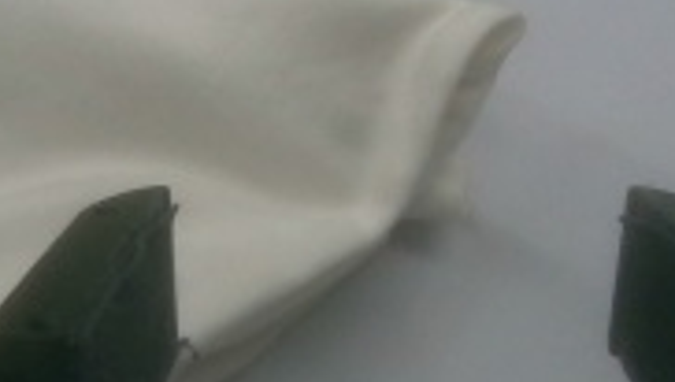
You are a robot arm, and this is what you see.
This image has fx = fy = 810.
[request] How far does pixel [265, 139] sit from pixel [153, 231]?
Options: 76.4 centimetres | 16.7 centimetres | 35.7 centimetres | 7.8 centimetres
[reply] 7.8 centimetres
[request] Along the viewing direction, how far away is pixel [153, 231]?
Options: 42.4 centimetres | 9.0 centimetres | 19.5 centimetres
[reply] 9.0 centimetres
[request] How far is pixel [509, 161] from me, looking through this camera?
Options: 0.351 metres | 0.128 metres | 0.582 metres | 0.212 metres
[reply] 0.212 metres
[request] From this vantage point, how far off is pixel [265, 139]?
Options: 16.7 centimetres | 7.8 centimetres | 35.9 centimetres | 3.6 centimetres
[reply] 16.7 centimetres
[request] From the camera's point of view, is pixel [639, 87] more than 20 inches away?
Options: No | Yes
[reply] No
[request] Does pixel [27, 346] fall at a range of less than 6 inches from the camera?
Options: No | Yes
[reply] Yes
